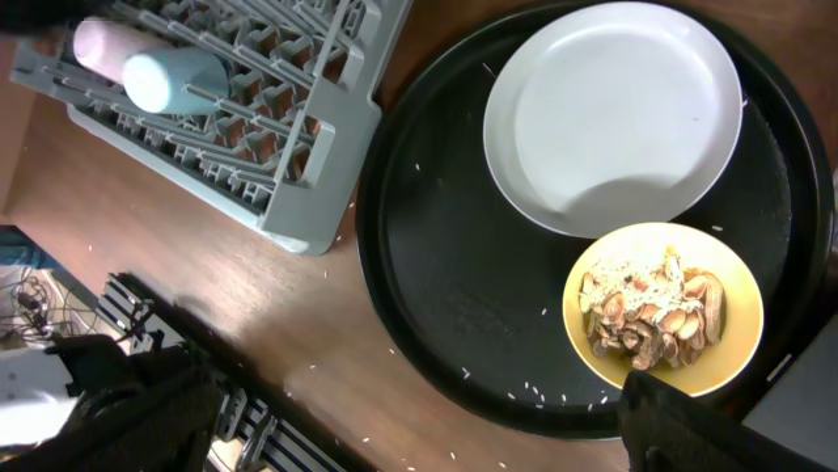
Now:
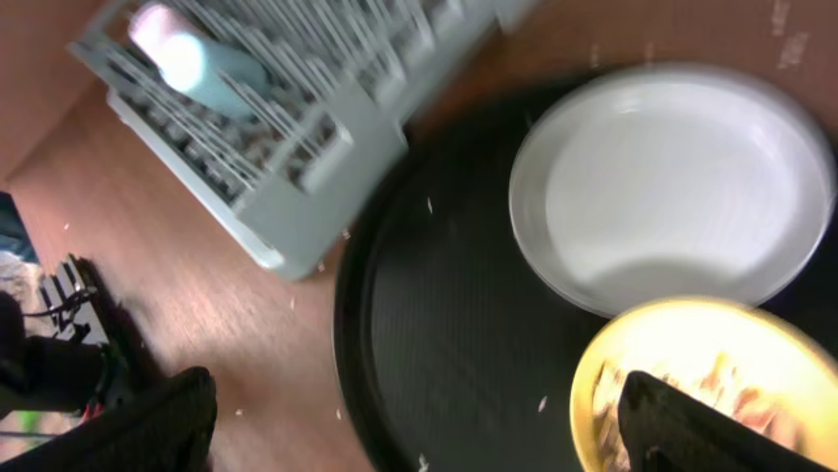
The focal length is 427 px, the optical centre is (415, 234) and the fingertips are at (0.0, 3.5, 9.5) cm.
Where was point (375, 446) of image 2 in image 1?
[426, 368]
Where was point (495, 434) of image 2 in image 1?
[512, 338]
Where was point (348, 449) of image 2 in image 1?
[407, 374]
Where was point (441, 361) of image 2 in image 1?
[460, 294]
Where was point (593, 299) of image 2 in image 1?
[568, 224]
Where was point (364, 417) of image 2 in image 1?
[413, 350]
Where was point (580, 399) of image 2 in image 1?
[570, 303]
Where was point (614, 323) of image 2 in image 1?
[590, 246]
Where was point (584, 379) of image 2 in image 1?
[571, 291]
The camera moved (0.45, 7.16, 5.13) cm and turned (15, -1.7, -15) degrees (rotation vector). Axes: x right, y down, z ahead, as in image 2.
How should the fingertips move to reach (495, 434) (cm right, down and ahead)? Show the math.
Same point in image 1: (512, 338)
Lens distortion: small
With the camera's turn undone = (512, 338) rotated by (-15, 1.7, 15) degrees = (488, 495)
Disparity in y = 495 - 434 = 61 px
Pixels from centre = 495 - 234 = 261 px
Depth = (focal length · move down - pixels from centre · move ahead) / disparity = (427 · 7.16 - 261 · 5.13) / 61 = (3057.32 - 1338.93) / 61 = 1718.39 / 61 = 28.2 cm
Right of the camera = (x - centre x) · depth / focal length = (495 - 415) · 28.2 / 427 = 5.3 cm
Down from the camera = (y - centre y) · depth / focal length = (434 - 234) · 28.2 / 427 = 13.2 cm
Offset = (right, down, depth) - fingertips = (5.3, 13.2, 28.2) - (0.0, 3.5, 9.5) = (5.3, 9.7, 18.7) cm
Would closing now pinch that exact spot? no
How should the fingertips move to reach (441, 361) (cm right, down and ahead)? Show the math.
Same point in image 1: (460, 294)
Lens distortion: small
With the camera's turn undone = (460, 294) rotated by (-15, 1.7, 15) degrees = (443, 427)
Disparity in y = 427 - 361 = 66 px
Pixels from centre = 427 - 234 = 193 px
Depth = (focal length · move down - pixels from centre · move ahead) / disparity = (427 · 7.16 - 193 · 5.13) / 66 = (3057.32 - 990.09) / 66 = 2067.23 / 66 = 31.3 cm
Right of the camera = (x - centre x) · depth / focal length = (441 - 415) · 31.3 / 427 = 1.9 cm
Down from the camera = (y - centre y) · depth / focal length = (361 - 234) · 31.3 / 427 = 9.3 cm
Offset = (right, down, depth) - fingertips = (1.9, 9.3, 31.3) - (0.0, 3.5, 9.5) = (1.9, 5.8, 21.8) cm
Would closing now pinch that exact spot? no
